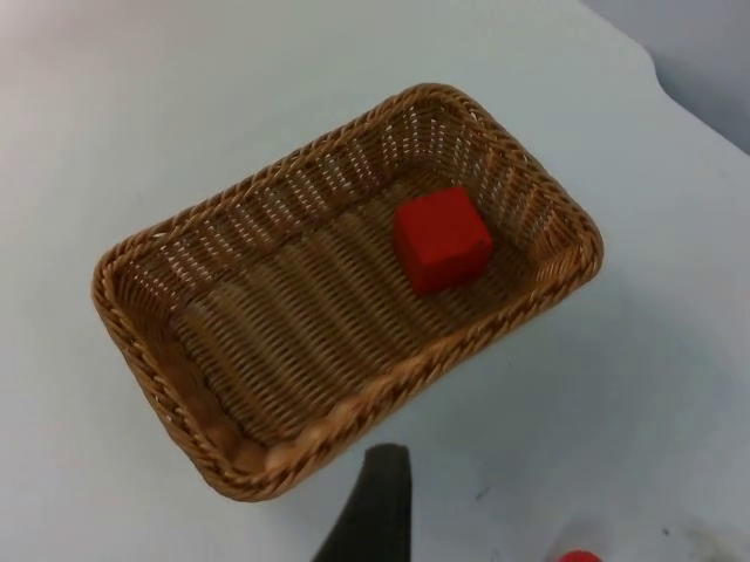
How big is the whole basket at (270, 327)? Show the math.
Physical span ≈ 30.4 cm
Opposite edges: (151, 403), (521, 145)
Apparent span = √((521 - 151)² + (403 - 145)²) = 451 px
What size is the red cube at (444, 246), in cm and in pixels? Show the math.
Physical span ≈ 6.7 cm
Opposite edges: (424, 196), (459, 283)
Apparent span = √((459 - 424)² + (283 - 196)²) = 94 px
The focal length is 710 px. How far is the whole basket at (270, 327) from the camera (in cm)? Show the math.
Distance from the camera = focal length × physical span / apparent span = 710 × 30.4 / 451 = 47.9 cm
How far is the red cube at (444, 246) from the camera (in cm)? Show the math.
Distance from the camera = focal length × physical span / apparent span = 710 × 6.7 / 94 = 50.6 cm
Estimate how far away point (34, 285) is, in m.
0.532
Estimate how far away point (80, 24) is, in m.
0.656
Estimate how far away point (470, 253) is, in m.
0.474
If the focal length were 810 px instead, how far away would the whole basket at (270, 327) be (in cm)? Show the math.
Distance from the camera = focal length × physical span / apparent span = 810 × 30.4 / 451 = 54.6 cm
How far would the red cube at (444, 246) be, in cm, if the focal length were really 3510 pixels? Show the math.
Distance from the camera = focal length × physical span / apparent span = 3510 × 6.7 / 94 = 250.2 cm
